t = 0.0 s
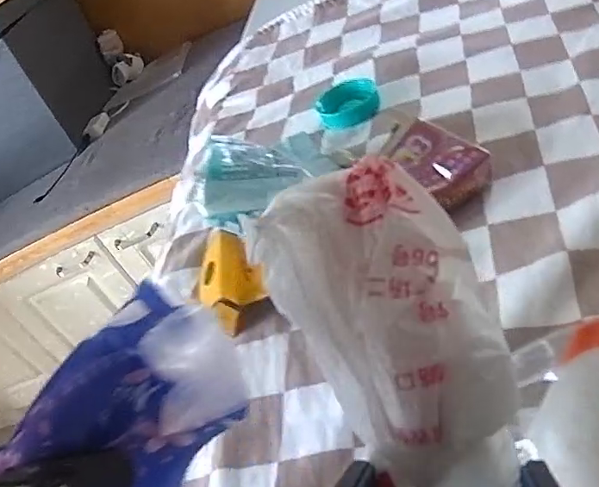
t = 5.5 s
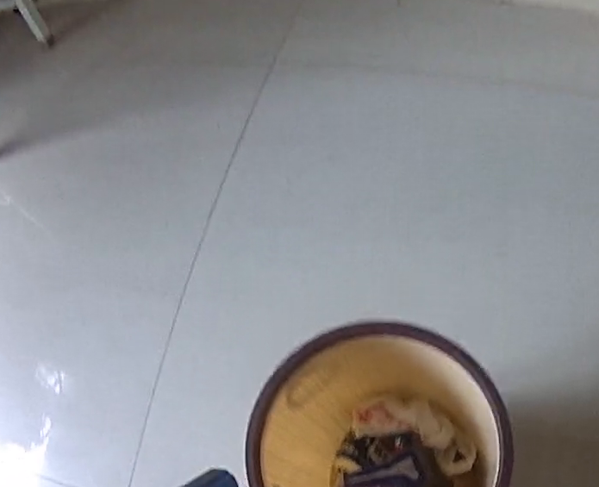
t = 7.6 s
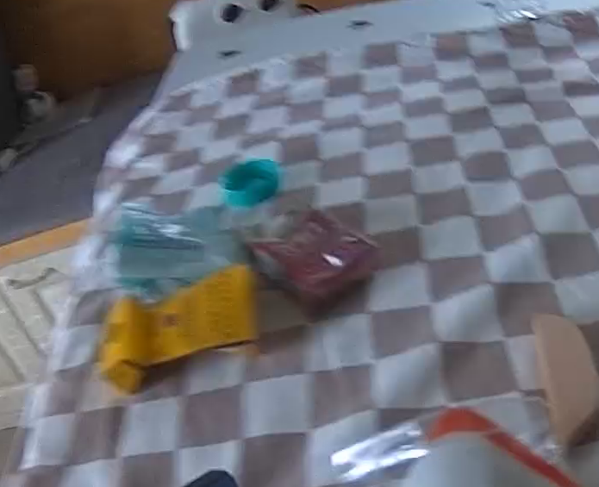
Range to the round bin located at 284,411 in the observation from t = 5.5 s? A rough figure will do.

The depth is 62 cm.

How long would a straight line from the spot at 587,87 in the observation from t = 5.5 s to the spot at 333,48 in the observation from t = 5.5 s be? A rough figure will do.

About 46 cm apart.

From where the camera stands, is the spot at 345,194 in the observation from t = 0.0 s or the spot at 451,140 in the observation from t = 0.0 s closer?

The spot at 345,194 in the observation from t = 0.0 s is closer to the camera.

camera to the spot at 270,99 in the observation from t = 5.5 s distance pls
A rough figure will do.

About 111 cm.

